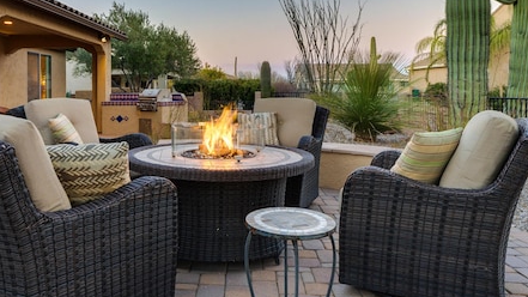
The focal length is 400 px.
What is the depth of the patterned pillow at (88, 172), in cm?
159.8
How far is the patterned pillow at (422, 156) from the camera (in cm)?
199.1
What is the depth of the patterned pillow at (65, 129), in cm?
281.4
